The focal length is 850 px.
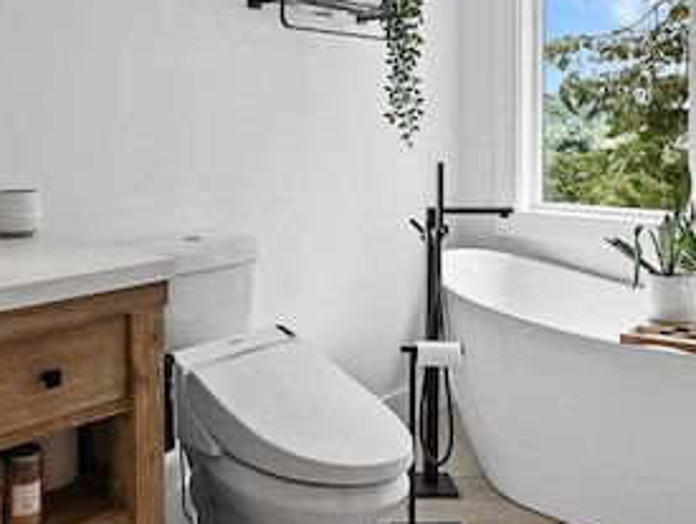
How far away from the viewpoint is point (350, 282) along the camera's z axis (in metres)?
2.92

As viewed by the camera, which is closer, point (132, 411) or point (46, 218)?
point (132, 411)

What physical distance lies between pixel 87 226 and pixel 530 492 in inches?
58.5

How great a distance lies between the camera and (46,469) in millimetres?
1649

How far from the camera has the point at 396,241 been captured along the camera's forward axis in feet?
10.3

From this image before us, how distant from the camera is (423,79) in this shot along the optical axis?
3.16m

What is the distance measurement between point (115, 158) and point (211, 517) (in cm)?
91

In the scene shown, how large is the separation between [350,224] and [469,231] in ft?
2.43

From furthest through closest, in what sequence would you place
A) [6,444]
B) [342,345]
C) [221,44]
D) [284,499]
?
1. [342,345]
2. [221,44]
3. [284,499]
4. [6,444]

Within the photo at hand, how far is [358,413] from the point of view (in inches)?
77.1

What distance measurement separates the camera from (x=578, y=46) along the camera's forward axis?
3.26 metres

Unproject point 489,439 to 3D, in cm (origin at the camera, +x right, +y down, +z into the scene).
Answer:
(41, 51, 270)

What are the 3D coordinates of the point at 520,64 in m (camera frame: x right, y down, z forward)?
(0.66, -0.77, 3.29)

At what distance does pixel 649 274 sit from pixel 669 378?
332 millimetres

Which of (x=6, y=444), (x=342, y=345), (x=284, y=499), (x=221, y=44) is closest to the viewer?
(x=6, y=444)

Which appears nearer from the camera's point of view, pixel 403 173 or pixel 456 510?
pixel 456 510

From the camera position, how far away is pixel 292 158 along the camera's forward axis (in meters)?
2.61

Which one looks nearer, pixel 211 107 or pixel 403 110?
pixel 211 107

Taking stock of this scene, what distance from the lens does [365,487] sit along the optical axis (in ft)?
5.98

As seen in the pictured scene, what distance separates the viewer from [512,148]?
3.31m

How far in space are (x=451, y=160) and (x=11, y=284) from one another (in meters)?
2.33

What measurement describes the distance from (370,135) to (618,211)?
0.97m

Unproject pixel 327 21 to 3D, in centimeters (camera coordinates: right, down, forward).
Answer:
(-7, -77, 265)
